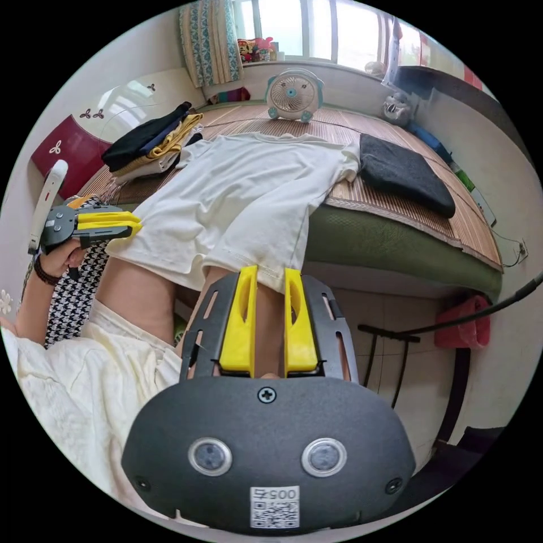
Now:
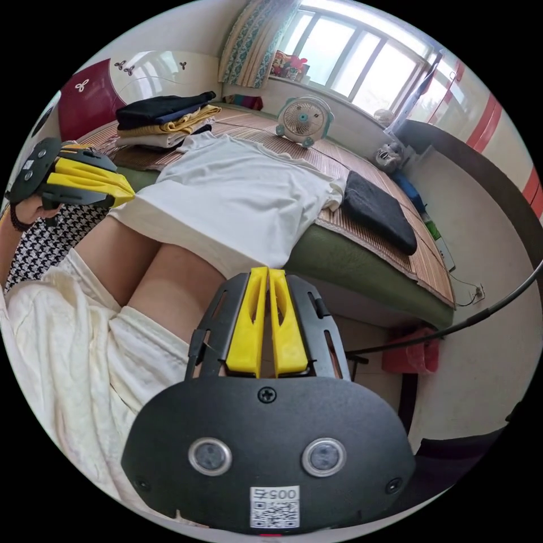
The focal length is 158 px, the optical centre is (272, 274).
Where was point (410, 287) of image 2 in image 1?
[455, 256]
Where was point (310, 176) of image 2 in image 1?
[318, 150]
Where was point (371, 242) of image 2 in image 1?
[404, 212]
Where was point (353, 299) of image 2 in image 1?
[396, 275]
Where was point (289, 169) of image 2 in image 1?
[294, 149]
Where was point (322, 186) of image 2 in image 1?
[334, 157]
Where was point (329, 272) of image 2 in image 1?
[362, 257]
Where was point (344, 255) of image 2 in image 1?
[375, 236]
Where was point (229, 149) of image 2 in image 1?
[228, 148]
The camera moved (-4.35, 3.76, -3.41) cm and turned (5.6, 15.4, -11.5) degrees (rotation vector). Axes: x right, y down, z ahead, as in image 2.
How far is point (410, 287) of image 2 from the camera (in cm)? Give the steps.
Same point in image 1: (455, 256)
Lens distortion: too large to triangulate
Depth by eye ≈ 46.4 cm
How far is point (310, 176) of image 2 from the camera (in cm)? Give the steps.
Same point in image 1: (318, 150)
Lens distortion: too large to triangulate
Depth by eye ≈ 55.2 cm
